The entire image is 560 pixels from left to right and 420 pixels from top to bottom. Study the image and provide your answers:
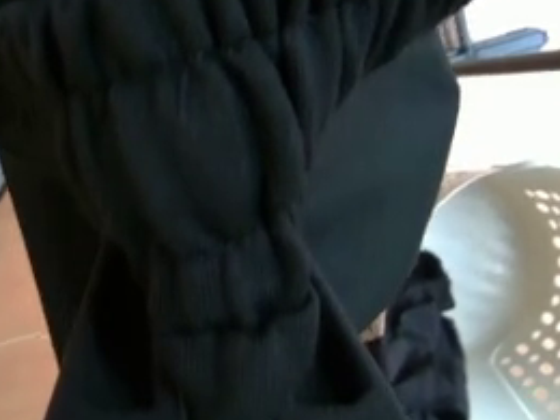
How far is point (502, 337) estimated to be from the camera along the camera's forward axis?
1.20 m

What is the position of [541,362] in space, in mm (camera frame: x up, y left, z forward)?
(-227, -380, 1116)

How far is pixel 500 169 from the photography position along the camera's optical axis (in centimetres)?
85.4

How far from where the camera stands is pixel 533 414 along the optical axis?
1056 mm

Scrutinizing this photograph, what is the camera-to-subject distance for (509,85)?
1176 mm

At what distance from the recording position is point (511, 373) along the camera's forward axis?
3.742 ft

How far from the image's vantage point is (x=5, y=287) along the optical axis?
3.692 ft

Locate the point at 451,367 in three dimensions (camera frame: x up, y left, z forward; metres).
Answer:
(-0.212, -0.226, 0.996)

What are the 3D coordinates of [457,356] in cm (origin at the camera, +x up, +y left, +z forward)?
(-20.5, -24.3, 103.3)

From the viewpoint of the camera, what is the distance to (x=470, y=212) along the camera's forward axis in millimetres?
1184

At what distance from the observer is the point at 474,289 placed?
48.12 inches

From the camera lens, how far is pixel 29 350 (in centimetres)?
115.1
